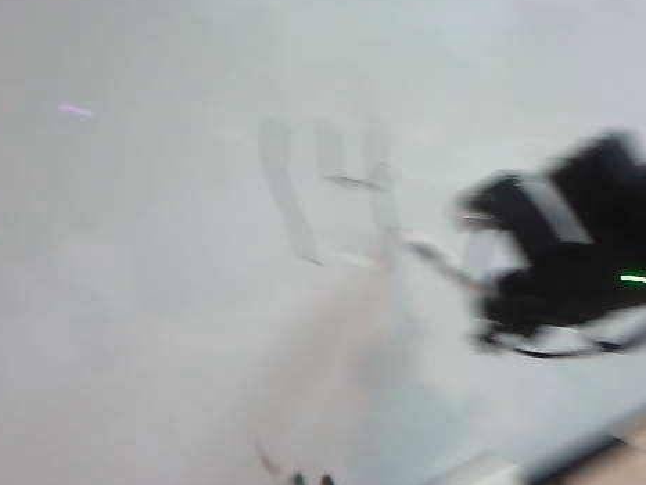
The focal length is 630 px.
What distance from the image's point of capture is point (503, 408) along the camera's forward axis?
727 mm

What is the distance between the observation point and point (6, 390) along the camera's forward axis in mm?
534

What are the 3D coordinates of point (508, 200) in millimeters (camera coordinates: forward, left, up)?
(463, -139, 32)

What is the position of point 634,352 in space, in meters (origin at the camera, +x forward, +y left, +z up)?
(0.794, -0.404, -0.144)

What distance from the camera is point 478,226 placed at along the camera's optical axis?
48.6 centimetres

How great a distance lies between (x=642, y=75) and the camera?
72.1cm

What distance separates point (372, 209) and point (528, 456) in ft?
1.25

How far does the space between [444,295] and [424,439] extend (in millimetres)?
165

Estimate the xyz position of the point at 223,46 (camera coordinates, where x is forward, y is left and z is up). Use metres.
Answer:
(0.540, 0.083, 0.165)

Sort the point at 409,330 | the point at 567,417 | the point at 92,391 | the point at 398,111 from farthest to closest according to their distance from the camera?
the point at 567,417 > the point at 409,330 > the point at 398,111 > the point at 92,391

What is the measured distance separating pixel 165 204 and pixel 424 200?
0.26 meters

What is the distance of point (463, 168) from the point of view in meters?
0.65

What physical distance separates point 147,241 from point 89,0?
0.633 feet

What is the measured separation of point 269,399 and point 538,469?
1.220 feet

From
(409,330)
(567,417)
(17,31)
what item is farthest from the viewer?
(567,417)

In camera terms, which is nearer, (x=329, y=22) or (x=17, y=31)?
(x=17, y=31)

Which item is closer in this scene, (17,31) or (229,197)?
(17,31)

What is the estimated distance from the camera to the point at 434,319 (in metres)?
0.67

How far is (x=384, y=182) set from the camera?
0.62 metres

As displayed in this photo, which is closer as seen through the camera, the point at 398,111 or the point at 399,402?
the point at 398,111

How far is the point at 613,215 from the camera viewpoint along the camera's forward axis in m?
0.38

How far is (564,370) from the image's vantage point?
75.4 centimetres

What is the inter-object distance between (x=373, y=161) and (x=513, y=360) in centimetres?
29.9
